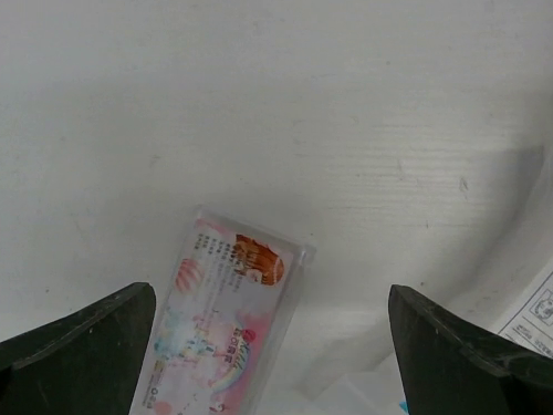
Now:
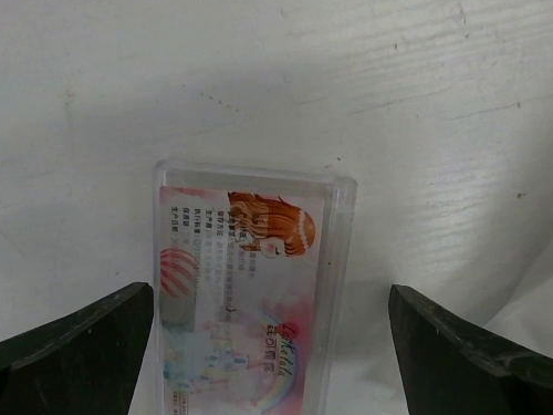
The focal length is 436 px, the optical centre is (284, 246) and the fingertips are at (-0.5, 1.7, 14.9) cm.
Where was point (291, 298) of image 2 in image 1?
[256, 312]
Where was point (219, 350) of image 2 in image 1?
[198, 337]
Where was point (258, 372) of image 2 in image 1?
[219, 361]
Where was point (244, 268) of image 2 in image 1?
[232, 284]
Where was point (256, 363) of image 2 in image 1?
[220, 354]
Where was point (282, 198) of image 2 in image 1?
[269, 246]
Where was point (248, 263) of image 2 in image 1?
[235, 282]
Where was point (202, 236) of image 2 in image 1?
[212, 256]
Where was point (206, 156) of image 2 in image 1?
[229, 209]
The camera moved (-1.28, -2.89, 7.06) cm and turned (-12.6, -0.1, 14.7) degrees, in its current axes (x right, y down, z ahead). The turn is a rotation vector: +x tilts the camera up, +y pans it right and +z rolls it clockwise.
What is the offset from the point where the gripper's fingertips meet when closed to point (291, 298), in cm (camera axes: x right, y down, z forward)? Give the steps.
Match in image 1: (256, 312)
Lens distortion: small
With the camera's turn undone = (256, 312) rotated by (12.6, 0.1, -14.7) degrees = (262, 221)
Parallax in y = 221 − 298 = -77 px
Pixels from centre = 221 − 246 = -25 px
Depth = (focal length × move down − pixels from centre × move ahead) / parallax = (436 × (-2.89) − (-25) × 7.06) / (-77) = (-1260.04 − (-176.5)) / (-77) = -1083.54 / (-77) = 14.1 cm
Right of the camera = (x − centre x) × depth / focal length = (291 − 284) × 14.1 / 436 = 0.2 cm
Down from the camera = (y − centre y) × depth / focal length = (298 − 246) × 14.1 / 436 = 1.7 cm
From the fingertips = (right, down, depth) − fingertips = (0.2, 1.7, 14.1) − (-0.5, 1.7, 14.9) = (0.7, 0.0, -0.8) cm
Would the fingertips close on that exact spot? yes
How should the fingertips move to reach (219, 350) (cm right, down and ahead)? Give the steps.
Match in image 1: (198, 337)
Lens distortion: small
With the camera's turn undone = (198, 337) rotated by (12.6, 0.1, -14.7) degrees = (214, 259)
Parallax in y = 259 − 350 = -91 px
Pixels from centre = 259 − 246 = 13 px
Depth = (focal length × move down − pixels from centre × move ahead) / parallax = (436 × (-2.89) − 13 × 7.06) / (-91) = (-1260.04 − 91.78) / (-91) = -1351.82 / (-91) = 14.9 cm
Right of the camera = (x − centre x) × depth / focal length = (219 − 284) × 14.9 / 436 = -2.2 cm
Down from the camera = (y − centre y) × depth / focal length = (350 − 246) × 14.9 / 436 = 3.6 cm
From the fingertips = (right, down, depth) − fingertips = (-2.2, 3.6, 14.9) − (-0.5, 1.7, 14.9) = (-1.7, 1.9, 0.0) cm
Would the fingertips close on that exact spot? maybe
